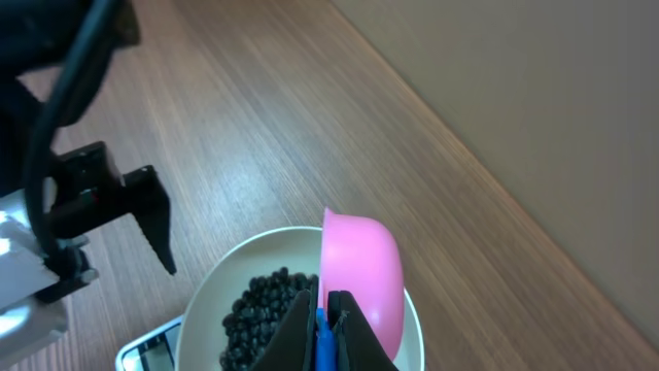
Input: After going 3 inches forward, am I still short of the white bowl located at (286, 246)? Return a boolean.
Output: true
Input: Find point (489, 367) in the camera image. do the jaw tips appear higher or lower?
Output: higher
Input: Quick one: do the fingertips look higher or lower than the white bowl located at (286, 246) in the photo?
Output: lower
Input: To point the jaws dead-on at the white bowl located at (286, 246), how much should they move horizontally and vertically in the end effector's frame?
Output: left: 1.3 inches and down: 3.7 inches
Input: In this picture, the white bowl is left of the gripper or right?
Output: left
